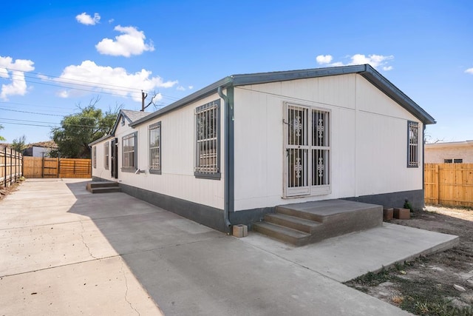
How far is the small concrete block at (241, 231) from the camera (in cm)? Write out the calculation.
Edge pixels: (232, 231), (248, 231)
Real size ≈ 28.2 cm
Size in pixels = 248 - 232 = 16 px
Focal length ≈ 260 px
Depth = focal length * real size / size in pixels = 260 * 28.2 / 16 = 458.2 cm
